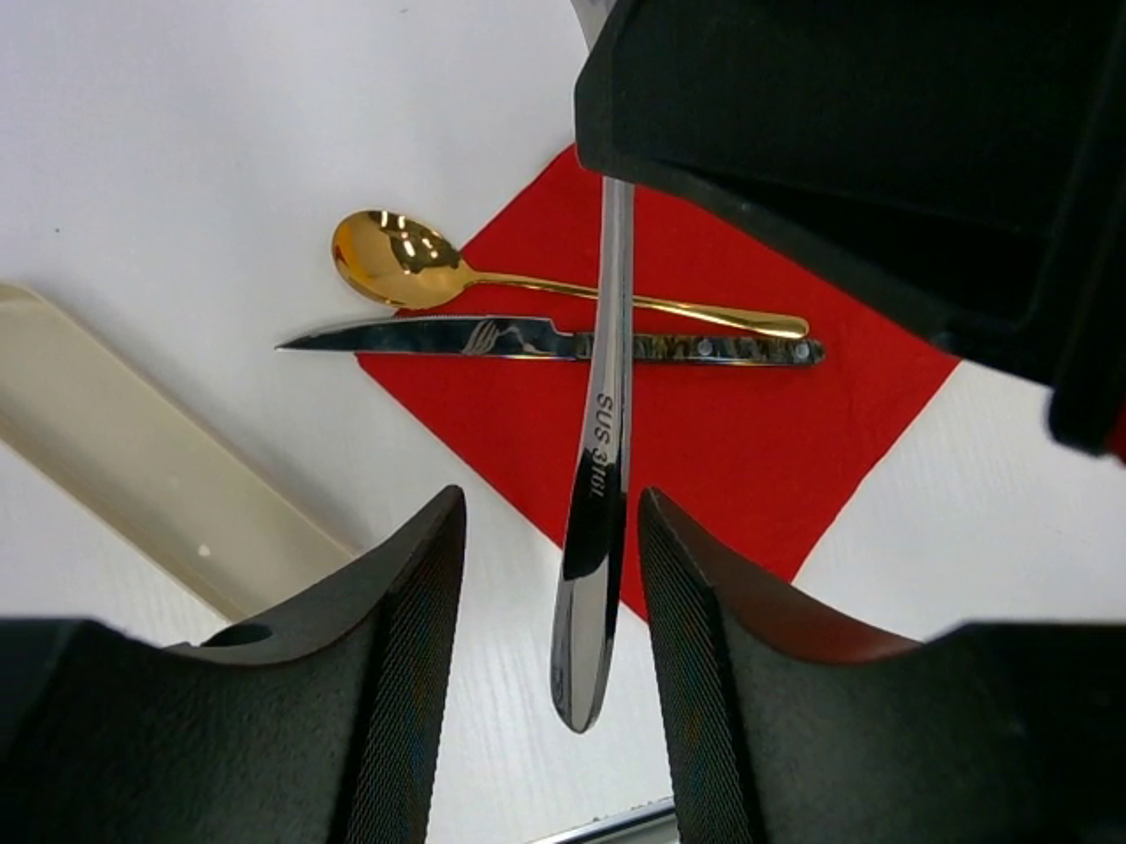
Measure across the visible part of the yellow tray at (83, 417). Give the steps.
Actual span ≈ 4.8 cm
Edges: (98, 515), (183, 412)
Span in the image = √((183 − 98)² + (515 − 412)²) = 134 px
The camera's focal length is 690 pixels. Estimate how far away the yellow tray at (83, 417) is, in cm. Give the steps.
Depth = focal length × actual span / span in the image = 690 × 4.8 / 134 = 24.7 cm
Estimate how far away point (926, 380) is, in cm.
32.4
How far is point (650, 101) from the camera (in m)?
0.086
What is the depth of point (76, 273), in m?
0.265
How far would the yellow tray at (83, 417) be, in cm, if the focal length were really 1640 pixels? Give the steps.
Depth = focal length × actual span / span in the image = 1640 × 4.8 / 134 = 58.7 cm
